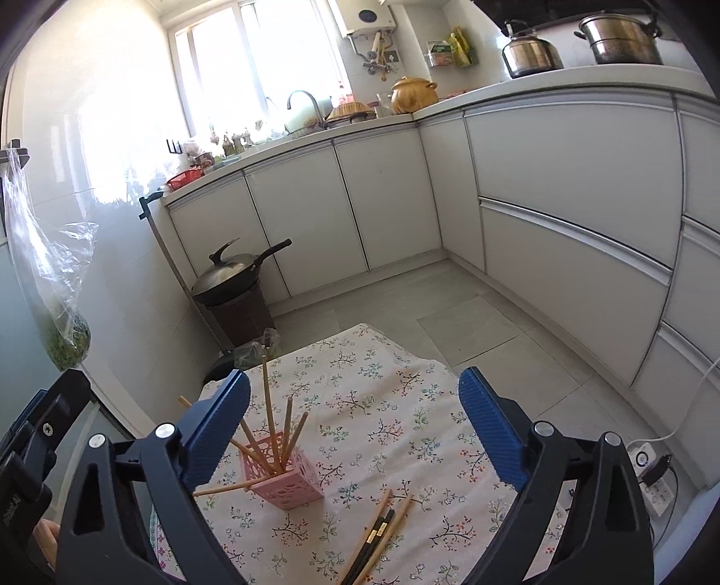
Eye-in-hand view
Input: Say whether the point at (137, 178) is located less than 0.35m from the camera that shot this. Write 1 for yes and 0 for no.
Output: 0
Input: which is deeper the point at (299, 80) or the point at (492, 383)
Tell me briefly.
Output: The point at (299, 80) is the more distant one.
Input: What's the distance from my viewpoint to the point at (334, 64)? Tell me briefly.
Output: Maybe 1.35m.
